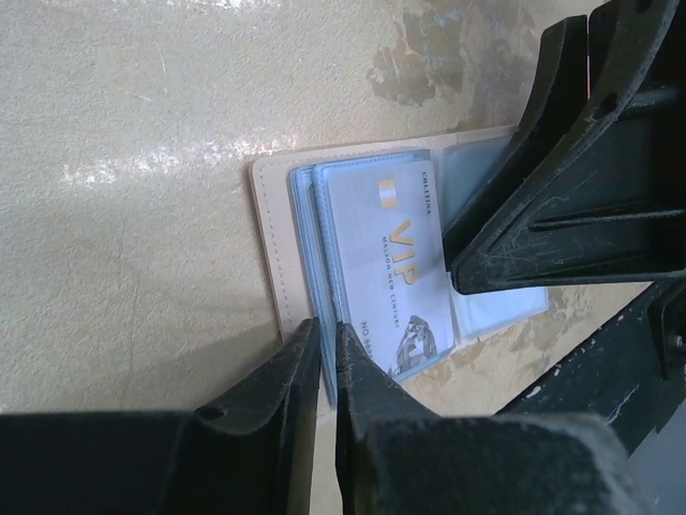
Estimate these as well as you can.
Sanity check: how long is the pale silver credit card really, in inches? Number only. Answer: 3.5
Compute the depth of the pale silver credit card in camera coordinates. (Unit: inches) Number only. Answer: 6.5
